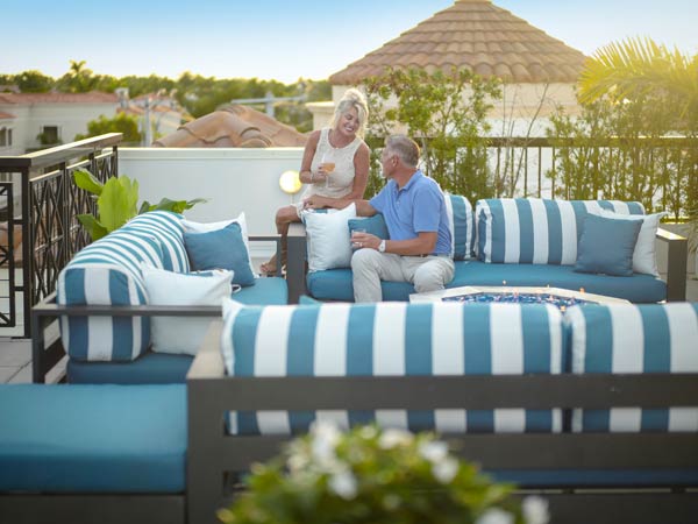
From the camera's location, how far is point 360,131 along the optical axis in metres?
6.52

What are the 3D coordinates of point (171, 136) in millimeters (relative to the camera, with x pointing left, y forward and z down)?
(2146, 12398, -1513)

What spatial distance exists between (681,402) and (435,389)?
0.62 meters

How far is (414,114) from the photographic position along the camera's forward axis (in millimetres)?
7906

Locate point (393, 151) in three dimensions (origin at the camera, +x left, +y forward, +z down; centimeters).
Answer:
(-24, 555, -60)

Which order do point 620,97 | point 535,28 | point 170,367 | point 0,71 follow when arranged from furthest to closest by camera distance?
point 0,71
point 535,28
point 620,97
point 170,367

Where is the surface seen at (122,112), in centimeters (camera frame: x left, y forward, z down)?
(880, 3984, -581)

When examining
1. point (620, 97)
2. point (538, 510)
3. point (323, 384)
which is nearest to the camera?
point (538, 510)

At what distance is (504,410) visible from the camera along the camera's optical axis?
2.59m

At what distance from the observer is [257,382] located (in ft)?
8.28

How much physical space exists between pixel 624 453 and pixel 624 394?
0.49 feet

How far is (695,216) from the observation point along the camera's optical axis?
25.7 feet

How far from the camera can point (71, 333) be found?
12.0 ft

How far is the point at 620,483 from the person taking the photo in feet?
8.61

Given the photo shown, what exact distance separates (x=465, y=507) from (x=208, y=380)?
1.19 m

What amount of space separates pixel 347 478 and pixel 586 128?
23.6 feet

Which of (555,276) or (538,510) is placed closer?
(538,510)

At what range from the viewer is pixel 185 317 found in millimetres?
3740

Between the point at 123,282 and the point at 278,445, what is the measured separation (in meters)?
1.28

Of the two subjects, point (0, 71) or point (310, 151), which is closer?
point (310, 151)

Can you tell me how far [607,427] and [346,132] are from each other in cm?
406

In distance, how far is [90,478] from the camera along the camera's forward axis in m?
2.65

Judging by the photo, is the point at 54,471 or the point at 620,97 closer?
the point at 54,471
